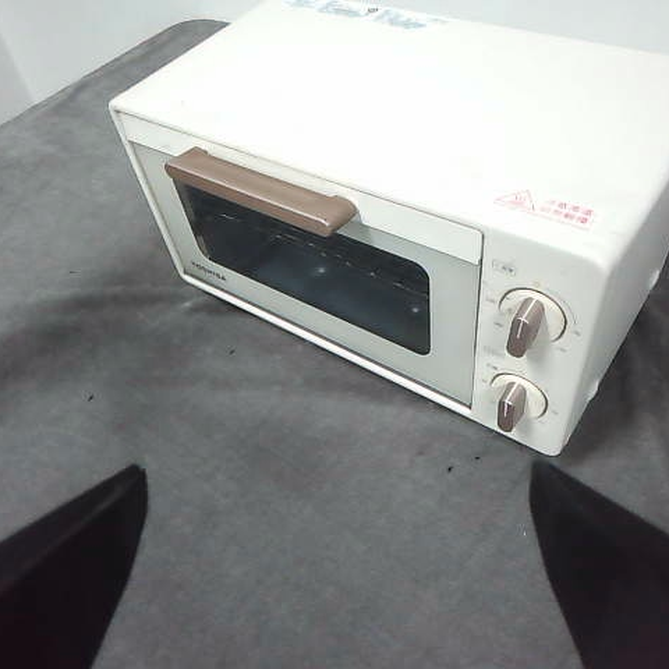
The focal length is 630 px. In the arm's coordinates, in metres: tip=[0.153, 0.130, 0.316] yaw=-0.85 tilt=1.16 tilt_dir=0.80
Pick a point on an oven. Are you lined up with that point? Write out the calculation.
Oven: at (439, 195)
Going straight down, the gripper lands: below the image
Gap right in the image: about 0.040 m
Gap up in the image: about 0.226 m
Image right, in the arm's axes = (cos(yaw), sin(yaw)) = (cos(-0.85), sin(-0.85)) = (0.660, -0.751)
Image up, in the arm's axes = (-sin(yaw), cos(yaw)) = (0.751, 0.660)
Move = gap right * image right + gap up * image up = 0.040 * (0.660, -0.751) + 0.226 * (0.751, 0.660) = (0.196, 0.119) m
New position = tip + move = (0.153, 0.130) + (0.196, 0.119) = (0.349, 0.249) m
Distance to move = sqrt(0.196^2 + 0.119^2) = 0.229 m
Lined up (within 0.02 m)? 0.229 >= 0.02, so no
